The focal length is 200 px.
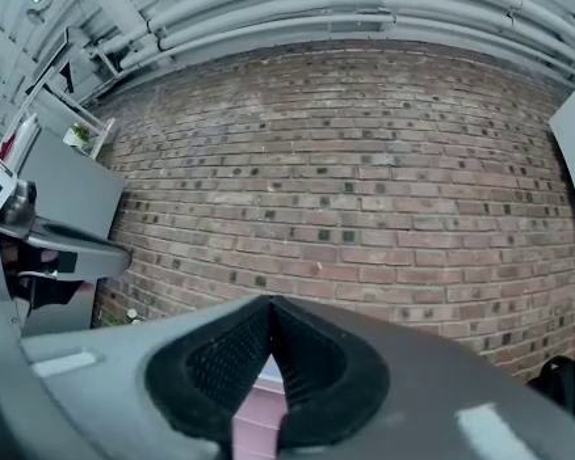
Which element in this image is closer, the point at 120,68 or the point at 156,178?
the point at 156,178

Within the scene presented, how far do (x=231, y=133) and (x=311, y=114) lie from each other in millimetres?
382

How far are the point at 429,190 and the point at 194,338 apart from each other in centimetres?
80.3

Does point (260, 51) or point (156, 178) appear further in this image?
point (260, 51)

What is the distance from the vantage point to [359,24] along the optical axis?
768 mm

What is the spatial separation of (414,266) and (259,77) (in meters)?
1.152

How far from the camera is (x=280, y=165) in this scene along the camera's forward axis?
0.751 meters

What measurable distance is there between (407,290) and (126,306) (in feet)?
3.695

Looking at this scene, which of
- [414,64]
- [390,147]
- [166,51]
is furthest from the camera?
[166,51]

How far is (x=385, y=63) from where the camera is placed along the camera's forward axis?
0.783 meters

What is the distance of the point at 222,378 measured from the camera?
0.073 meters

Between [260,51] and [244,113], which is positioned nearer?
[244,113]

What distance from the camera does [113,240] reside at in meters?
0.835

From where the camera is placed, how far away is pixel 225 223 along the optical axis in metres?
0.739

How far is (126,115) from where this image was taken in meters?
1.091

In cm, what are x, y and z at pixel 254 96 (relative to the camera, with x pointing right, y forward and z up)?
(-16.5, 86.7, 68.5)

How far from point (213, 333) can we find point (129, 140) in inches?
59.31

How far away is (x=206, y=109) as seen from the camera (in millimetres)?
908

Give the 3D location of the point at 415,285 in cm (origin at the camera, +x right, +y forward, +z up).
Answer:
(40.5, 58.3, -18.4)

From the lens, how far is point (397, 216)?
2.085 ft

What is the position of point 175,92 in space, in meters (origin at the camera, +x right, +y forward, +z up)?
(-0.761, 1.022, 0.921)

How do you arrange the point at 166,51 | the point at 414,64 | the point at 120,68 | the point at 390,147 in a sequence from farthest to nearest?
the point at 120,68 > the point at 166,51 > the point at 414,64 > the point at 390,147

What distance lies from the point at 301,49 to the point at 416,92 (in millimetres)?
724
